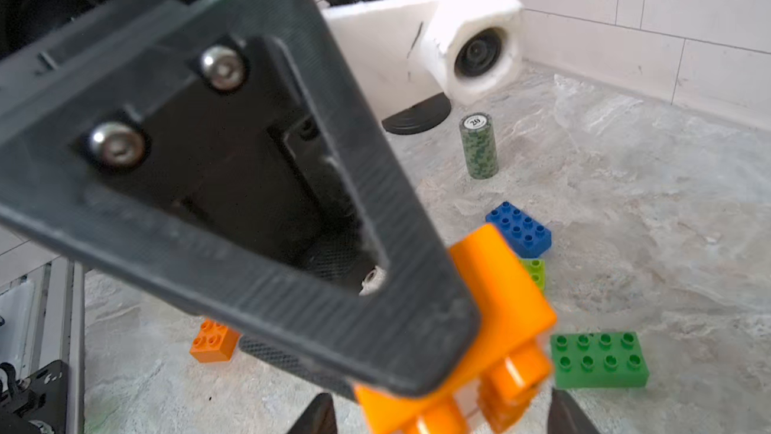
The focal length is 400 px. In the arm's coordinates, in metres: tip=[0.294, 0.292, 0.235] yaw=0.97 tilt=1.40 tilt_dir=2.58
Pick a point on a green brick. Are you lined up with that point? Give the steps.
Green brick: pixel (601, 359)
Going straight down, the gripper lands at: (439, 407)
Error right in the image ≈ 0.082 m
Error up in the image ≈ 0.119 m
Image right, in the arm's axes = (cos(yaw), sin(yaw)) = (cos(0.97), sin(0.97)) = (0.565, 0.825)
Image up, in the arm's axes = (-sin(yaw), cos(yaw)) = (-0.825, 0.565)
Move = error right × image right + error up × image up = 0.082 × (0.565, 0.825) + 0.119 × (-0.825, 0.565) = (-0.052, 0.135) m
New position = tip + move = (0.294, 0.292) + (-0.052, 0.135) = (0.242, 0.427) m
Distance to move = √((-0.052)² + 0.135²) = 0.145 m
Lined up (within 0.02 m)? 0.145 ≥ 0.02, so no
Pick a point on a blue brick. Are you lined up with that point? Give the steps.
Blue brick: pixel (519, 227)
Going straight down, the gripper lands at: (439, 407)
Error right in the image ≈ 0.041 m
Error up in the image ≈ 0.250 m
Image right, in the arm's axes = (cos(yaw), sin(yaw)) = (cos(0.97), sin(0.97)) = (0.565, 0.825)
Image up, in the arm's axes = (-sin(yaw), cos(yaw)) = (-0.825, 0.565)
Move = error right × image right + error up × image up = 0.041 × (0.565, 0.825) + 0.250 × (-0.825, 0.565) = (-0.183, 0.175) m
New position = tip + move = (0.294, 0.292) + (-0.183, 0.175) = (0.111, 0.467) m
Distance to move = √((-0.183)² + 0.175²) = 0.253 m
Lined up (within 0.02 m)? 0.253 ≥ 0.02, so no
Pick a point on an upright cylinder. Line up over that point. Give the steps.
Upright cylinder: pixel (477, 145)
Going straight down, the gripper lands at: (439, 407)
Error right in the image ≈ 0.010 m
Error up in the image ≈ 0.366 m
Image right, in the arm's axes = (cos(yaw), sin(yaw)) = (cos(0.97), sin(0.97)) = (0.565, 0.825)
Image up, in the arm's axes = (-sin(yaw), cos(yaw)) = (-0.825, 0.565)
Move = error right × image right + error up × image up = 0.010 × (0.565, 0.825) + 0.366 × (-0.825, 0.565) = (-0.296, 0.215) m
New position = tip + move = (0.294, 0.292) + (-0.296, 0.215) = (-0.002, 0.507) m
Distance to move = √((-0.296)² + 0.215²) = 0.366 m
Lined up before the move (within 0.02 m)? 0.366 ≥ 0.02, so no
